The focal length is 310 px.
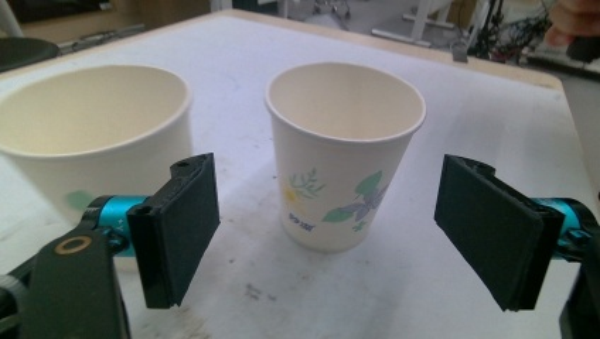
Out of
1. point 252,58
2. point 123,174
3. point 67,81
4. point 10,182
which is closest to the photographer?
point 123,174

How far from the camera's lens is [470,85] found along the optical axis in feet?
1.168

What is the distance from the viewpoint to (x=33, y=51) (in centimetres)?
89.7

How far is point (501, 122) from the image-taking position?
0.293 m

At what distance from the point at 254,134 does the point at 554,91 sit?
0.364 m

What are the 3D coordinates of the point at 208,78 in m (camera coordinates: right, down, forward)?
(-0.097, -0.097, 0.325)

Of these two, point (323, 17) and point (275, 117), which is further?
point (323, 17)

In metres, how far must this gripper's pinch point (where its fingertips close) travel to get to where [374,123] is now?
0.065

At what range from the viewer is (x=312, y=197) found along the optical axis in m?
0.135

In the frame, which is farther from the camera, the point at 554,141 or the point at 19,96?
the point at 554,141

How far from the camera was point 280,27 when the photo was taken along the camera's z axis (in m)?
0.497

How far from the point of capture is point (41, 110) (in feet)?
0.419

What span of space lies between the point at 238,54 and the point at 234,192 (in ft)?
0.818

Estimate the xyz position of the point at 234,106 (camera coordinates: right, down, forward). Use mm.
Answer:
(-61, -58, 283)

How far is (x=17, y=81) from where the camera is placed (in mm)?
298

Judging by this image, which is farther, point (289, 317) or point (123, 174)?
point (289, 317)

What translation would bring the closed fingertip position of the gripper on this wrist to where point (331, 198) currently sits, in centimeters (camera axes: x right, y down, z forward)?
(0.4, 0.5, 1.9)

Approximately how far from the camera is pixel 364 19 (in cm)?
294.2

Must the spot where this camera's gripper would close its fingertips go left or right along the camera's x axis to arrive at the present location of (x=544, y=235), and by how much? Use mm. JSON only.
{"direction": "right", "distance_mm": 39}

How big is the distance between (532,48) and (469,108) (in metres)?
2.548

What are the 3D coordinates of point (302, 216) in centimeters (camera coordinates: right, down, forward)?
(0.1, 2.3, 15.1)

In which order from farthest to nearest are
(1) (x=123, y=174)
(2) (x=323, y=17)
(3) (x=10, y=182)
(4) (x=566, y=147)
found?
(2) (x=323, y=17), (4) (x=566, y=147), (3) (x=10, y=182), (1) (x=123, y=174)

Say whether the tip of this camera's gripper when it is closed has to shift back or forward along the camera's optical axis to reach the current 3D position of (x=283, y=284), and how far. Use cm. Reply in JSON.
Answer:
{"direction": "forward", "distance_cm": 3.8}

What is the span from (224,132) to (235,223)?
97 mm

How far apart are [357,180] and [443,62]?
0.370m

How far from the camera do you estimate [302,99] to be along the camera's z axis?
0.522ft

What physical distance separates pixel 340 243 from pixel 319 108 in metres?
0.073
